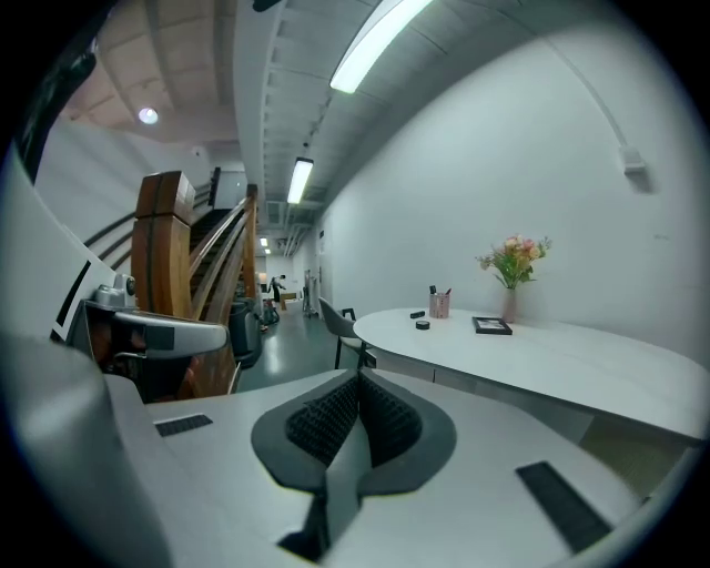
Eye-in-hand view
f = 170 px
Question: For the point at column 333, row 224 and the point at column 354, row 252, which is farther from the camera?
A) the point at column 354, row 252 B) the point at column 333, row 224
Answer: B

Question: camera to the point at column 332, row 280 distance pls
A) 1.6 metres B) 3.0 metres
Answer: B

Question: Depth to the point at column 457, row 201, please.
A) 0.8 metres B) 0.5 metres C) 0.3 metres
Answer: A

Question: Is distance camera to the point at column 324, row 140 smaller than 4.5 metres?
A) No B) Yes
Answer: B

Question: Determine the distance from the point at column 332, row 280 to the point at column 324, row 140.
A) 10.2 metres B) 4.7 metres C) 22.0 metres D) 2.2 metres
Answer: D

